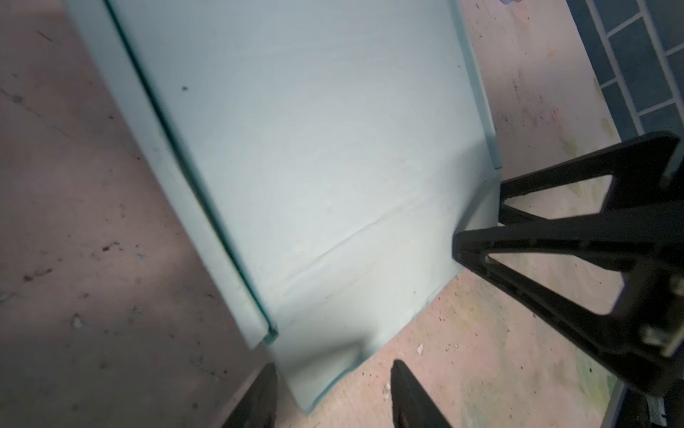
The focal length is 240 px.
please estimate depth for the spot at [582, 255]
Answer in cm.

Maybe 8.7 cm.

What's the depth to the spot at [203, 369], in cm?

Estimated at 10.0 cm.

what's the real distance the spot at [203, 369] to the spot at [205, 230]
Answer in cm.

That's roughly 6.5 cm.

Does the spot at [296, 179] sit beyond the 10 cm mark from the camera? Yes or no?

No

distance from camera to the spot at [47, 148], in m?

Around 0.089 m.

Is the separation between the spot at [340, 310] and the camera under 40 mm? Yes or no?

No

